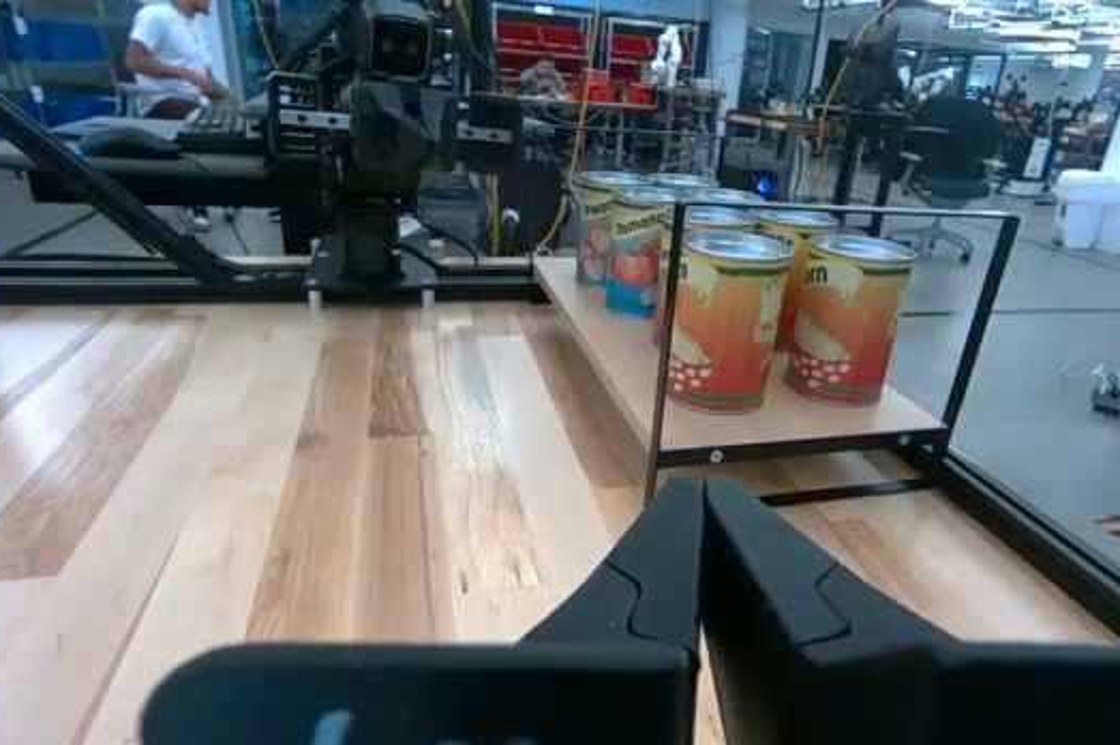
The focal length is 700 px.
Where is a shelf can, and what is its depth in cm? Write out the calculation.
Position in the image: (645, 204)
Endpoints: (623, 313), (646, 189)
Apparent size = √((646 - 623)² + (313 - 189)²) = 126 px
Real size ≈ 10.4 cm
Distance = focal length · real size / apparent size = 700 · 10.4 / 126 = 57.8 cm
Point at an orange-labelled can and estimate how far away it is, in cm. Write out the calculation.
Position in the image: (859, 266)
Endpoints: (826, 401), (865, 238)
Apparent size = √((865 - 826)² + (401 - 238)²) = 168 px
Real size ≈ 10.7 cm
Distance = focal length · real size / apparent size = 700 · 10.7 / 168 = 44.6 cm
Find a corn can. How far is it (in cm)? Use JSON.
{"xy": [786, 221], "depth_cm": 49.8}
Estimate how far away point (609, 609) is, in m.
0.065
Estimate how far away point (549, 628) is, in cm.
6.3
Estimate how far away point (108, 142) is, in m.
0.972
